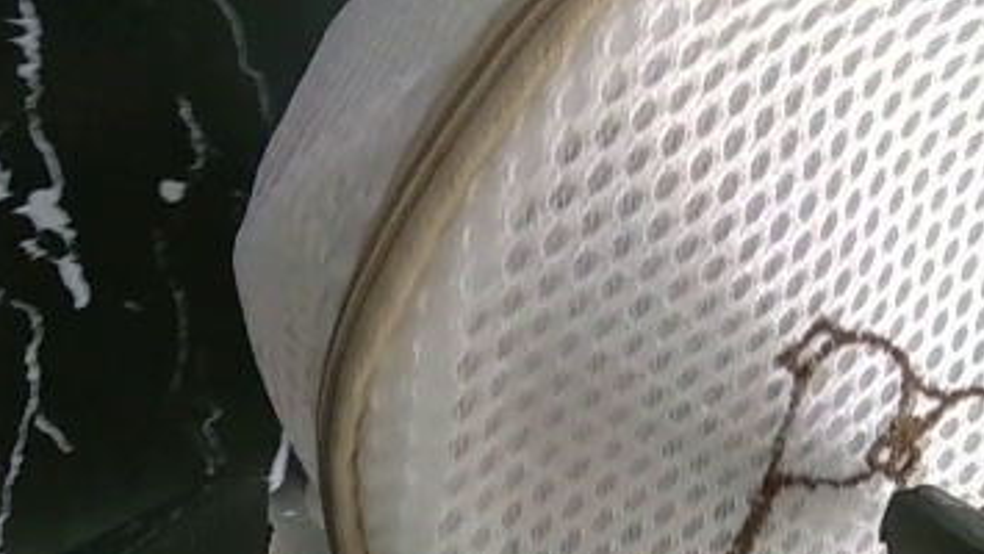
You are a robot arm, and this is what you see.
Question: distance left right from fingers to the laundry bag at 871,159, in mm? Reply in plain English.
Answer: To line the gripper up with the laundry bag at 871,159, it needs to move 36 mm to the right.

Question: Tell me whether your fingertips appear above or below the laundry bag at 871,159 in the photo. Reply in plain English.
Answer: The fingertips appear below the laundry bag at 871,159 in the photo.

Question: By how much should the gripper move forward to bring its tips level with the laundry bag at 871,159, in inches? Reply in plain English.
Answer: The forward distance from the fingertips along the tool axis to the laundry bag at 871,159 is 0.9 in.

